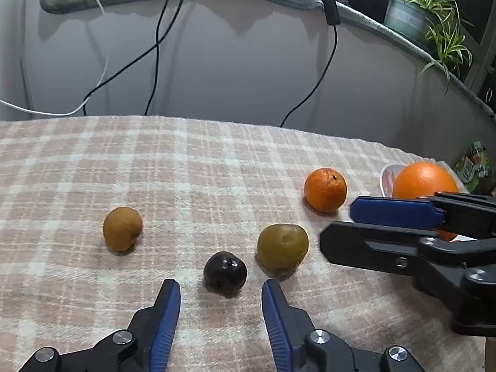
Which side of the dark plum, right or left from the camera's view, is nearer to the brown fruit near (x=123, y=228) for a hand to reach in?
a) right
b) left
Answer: b) left
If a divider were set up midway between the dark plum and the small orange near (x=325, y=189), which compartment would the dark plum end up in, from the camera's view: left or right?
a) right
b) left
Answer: b) left
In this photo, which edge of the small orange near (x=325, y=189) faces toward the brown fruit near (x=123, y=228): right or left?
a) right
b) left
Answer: b) left
